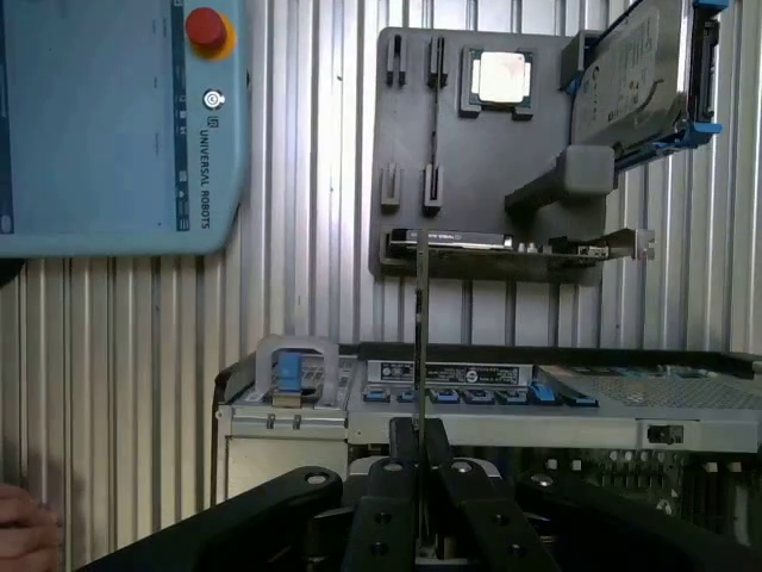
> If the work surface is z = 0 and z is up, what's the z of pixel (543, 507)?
Its height is 32.1 cm.
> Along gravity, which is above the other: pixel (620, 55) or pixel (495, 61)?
Pixel (620, 55) is higher.
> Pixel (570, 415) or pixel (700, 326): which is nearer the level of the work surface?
Pixel (700, 326) is lower.
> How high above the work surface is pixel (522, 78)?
Its height is 2.3 cm.
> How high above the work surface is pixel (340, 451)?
It's 16.4 cm up.
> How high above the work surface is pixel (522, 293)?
Its height is 0.0 cm.
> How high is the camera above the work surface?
It's 41.7 cm up.
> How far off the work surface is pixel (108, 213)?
Its height is 3.1 cm.
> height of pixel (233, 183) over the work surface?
It's 3.8 cm up.
